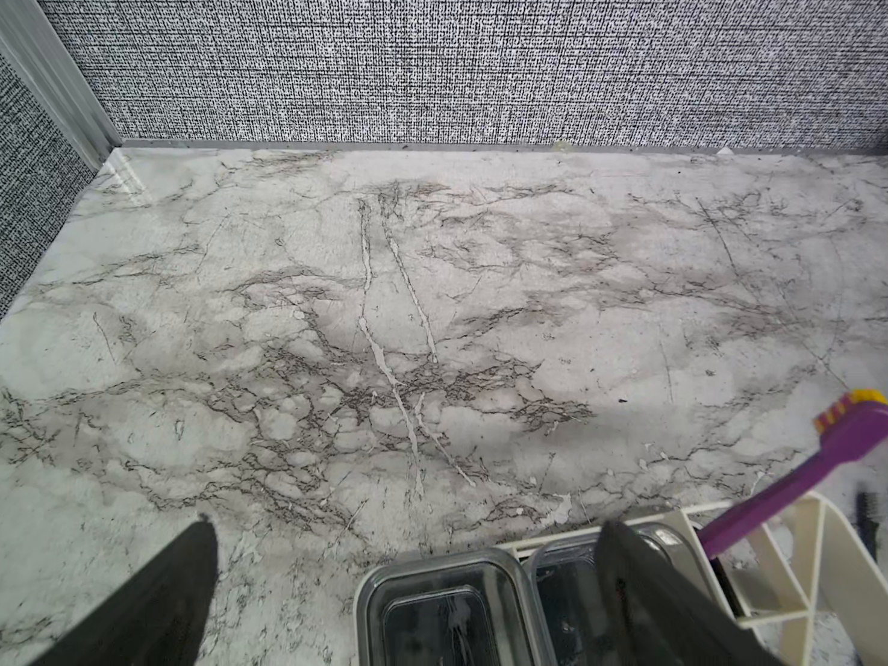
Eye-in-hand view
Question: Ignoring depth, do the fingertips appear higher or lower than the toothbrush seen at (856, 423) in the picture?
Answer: lower

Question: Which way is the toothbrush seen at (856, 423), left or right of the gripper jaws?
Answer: right

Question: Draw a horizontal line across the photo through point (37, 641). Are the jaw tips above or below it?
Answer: above

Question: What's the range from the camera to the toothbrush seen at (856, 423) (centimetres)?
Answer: 14.7

